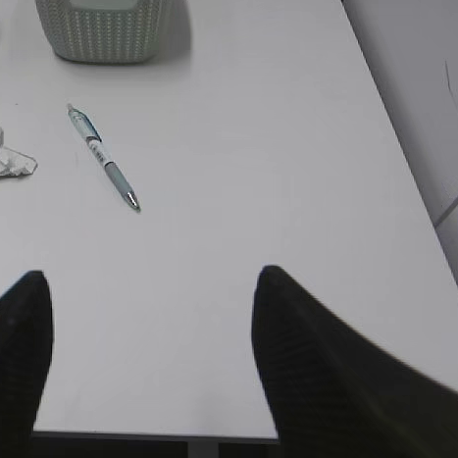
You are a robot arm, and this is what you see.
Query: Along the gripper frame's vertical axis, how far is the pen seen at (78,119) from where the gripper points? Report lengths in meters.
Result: down 0.048 meters
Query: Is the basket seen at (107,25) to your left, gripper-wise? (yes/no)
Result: yes
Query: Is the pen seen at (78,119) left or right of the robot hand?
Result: left
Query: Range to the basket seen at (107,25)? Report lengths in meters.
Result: 0.492 meters
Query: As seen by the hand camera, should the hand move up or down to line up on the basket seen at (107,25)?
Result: up
